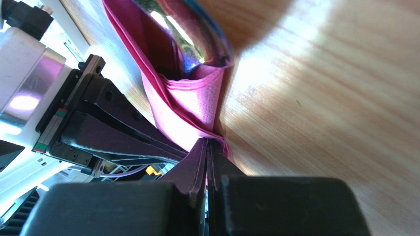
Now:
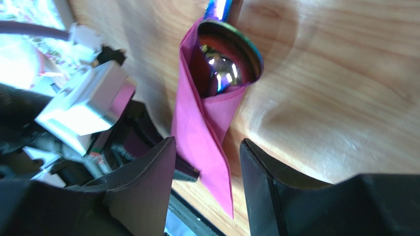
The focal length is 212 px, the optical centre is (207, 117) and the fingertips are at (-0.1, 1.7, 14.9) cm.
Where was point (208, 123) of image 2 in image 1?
[182, 114]
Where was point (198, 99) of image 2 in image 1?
[158, 83]
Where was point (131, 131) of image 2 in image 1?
[87, 120]
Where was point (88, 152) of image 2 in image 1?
[33, 148]
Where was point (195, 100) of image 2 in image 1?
[155, 85]
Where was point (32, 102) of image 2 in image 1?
out of view
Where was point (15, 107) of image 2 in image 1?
out of view
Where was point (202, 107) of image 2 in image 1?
[165, 93]
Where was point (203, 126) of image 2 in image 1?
[179, 117]
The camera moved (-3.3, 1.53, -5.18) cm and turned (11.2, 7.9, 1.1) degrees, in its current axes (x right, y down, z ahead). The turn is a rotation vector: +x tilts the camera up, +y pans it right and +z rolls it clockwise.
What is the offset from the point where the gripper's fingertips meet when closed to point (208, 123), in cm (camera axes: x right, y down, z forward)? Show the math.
Same point in image 1: (182, 114)
Lens distortion: small
With the camera's turn undone = (182, 114) rotated by (-11.2, -7.9, -1.1) degrees = (151, 157)
Shift in x = 151 - 208 = -57 px
Pixels from centre = 151 - 207 = -56 px
Depth = (focal length * move right - pixels from centre * move ahead) / shift = (212 * (-3.3) - (-56) * (-5.18)) / (-57) = (-699.6 - 290.08) / (-57) = -989.68 / (-57) = 17.4 cm
Right of the camera = (x - centre x) * depth / focal length = (208 - 207) * 17.4 / 212 = 0.1 cm
Down from the camera = (y - centre y) * depth / focal length = (123 - 117) * 17.4 / 212 = 0.5 cm
From the fingertips = (right, down, depth) - fingertips = (0.1, 0.5, 17.4) - (-0.1, 1.7, 14.9) = (0.2, -1.2, 2.5) cm
Between the fingers? no
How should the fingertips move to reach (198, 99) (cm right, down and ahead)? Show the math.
Same point in image 1: (158, 83)
Lens distortion: small
With the camera's turn undone = (158, 83) rotated by (-11.2, -7.9, -1.1) degrees = (126, 126)
Shift in x = 126 - 198 = -72 px
Pixels from centre = 126 - 207 = -81 px
Depth = (focal length * move right - pixels from centre * move ahead) / shift = (212 * (-3.3) - (-81) * (-5.18)) / (-72) = (-699.6 - 419.58) / (-72) = -1119.18 / (-72) = 15.5 cm
Right of the camera = (x - centre x) * depth / focal length = (198 - 207) * 15.5 / 212 = -0.7 cm
Down from the camera = (y - centre y) * depth / focal length = (99 - 117) * 15.5 / 212 = -1.3 cm
From the fingertips = (right, down, depth) - fingertips = (-0.7, -1.3, 15.5) - (-0.1, 1.7, 14.9) = (-0.6, -3.0, 0.6) cm
Between the fingers? no
